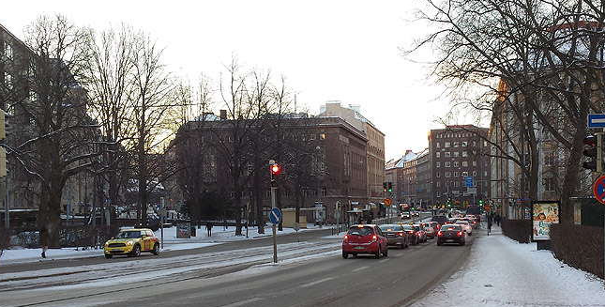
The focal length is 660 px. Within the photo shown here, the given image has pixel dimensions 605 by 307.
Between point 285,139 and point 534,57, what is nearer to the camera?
point 534,57

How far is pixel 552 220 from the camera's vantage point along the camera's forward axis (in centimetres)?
3256

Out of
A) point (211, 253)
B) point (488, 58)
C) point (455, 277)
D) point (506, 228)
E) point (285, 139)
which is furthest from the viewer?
point (285, 139)

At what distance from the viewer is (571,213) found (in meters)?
32.1

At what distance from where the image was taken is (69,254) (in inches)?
1438

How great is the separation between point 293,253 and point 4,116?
18243 mm

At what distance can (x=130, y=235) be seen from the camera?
35.4 meters

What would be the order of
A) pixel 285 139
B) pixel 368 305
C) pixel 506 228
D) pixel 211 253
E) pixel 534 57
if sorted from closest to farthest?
pixel 368 305 < pixel 534 57 < pixel 211 253 < pixel 506 228 < pixel 285 139

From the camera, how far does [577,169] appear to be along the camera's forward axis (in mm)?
31065

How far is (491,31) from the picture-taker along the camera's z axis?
24687 millimetres

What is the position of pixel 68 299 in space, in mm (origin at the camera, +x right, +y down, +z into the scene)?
(-5238, 3249, 14641)

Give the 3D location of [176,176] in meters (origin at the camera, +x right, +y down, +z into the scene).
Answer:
(-13.10, 2.35, 68.43)

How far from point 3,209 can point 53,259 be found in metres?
34.7

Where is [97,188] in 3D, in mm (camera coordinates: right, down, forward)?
(-18491, 3129, 59141)

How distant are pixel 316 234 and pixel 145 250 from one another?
36.5 metres

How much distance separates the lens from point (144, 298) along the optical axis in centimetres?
1453

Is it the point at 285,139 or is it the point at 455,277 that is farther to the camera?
the point at 285,139

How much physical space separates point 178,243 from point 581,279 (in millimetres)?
38190

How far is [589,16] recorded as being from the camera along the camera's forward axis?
2337 centimetres

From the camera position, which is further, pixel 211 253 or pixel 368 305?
pixel 211 253

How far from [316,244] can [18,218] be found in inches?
1176

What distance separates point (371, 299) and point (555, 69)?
16.1 metres

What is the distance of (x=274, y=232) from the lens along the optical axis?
25.7 meters
